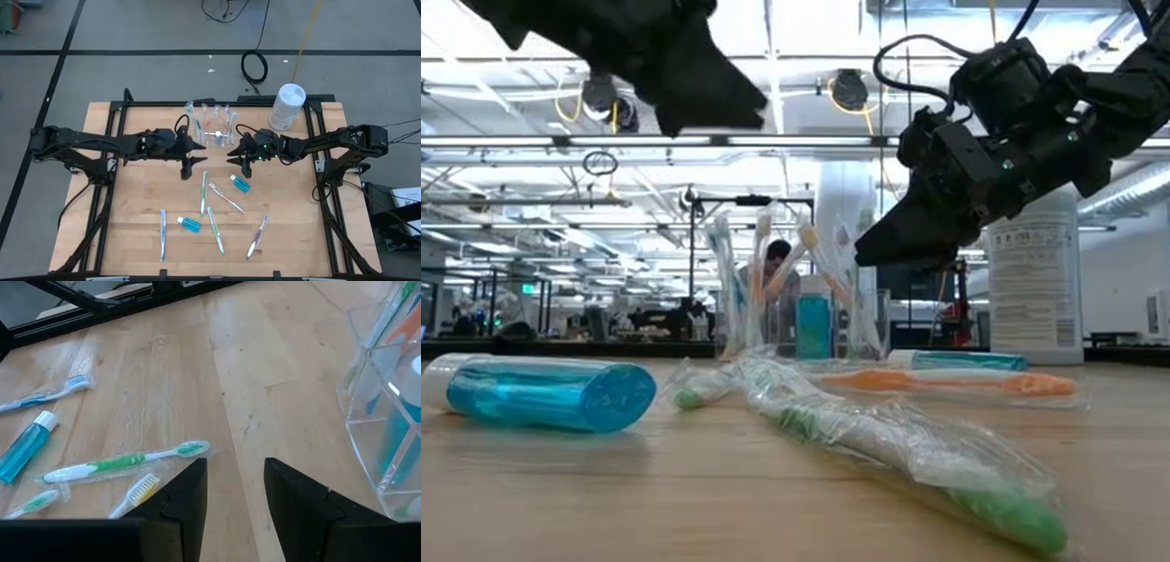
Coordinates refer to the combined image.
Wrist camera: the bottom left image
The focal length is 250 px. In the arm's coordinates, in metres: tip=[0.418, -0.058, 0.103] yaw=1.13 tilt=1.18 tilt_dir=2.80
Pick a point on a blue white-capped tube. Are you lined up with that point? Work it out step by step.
Blue white-capped tube: pixel (414, 406)
Where the gripper would land, going straight down: (258, 550)
Offset right in the image ≈ 0.100 m
Offset up in the image ≈ 0.044 m
Image right, in the arm's axes = (cos(yaw), sin(yaw)) = (cos(1.13), sin(1.13)) = (0.427, 0.904)
Image up, in the arm's axes = (-sin(yaw), cos(yaw)) = (-0.904, 0.427)
Move = offset right · image right + offset up · image up = 0.100 · (0.427, 0.904) + 0.044 · (-0.904, 0.427) = (0.003, 0.109) m
New position = tip + move = (0.418, -0.058) + (0.003, 0.109) = (0.421, 0.051) m
Length of the move = √(0.003² + 0.109²) = 0.109 m
Lined up (within 0.02 m)? 0.109 ≥ 0.02, so no
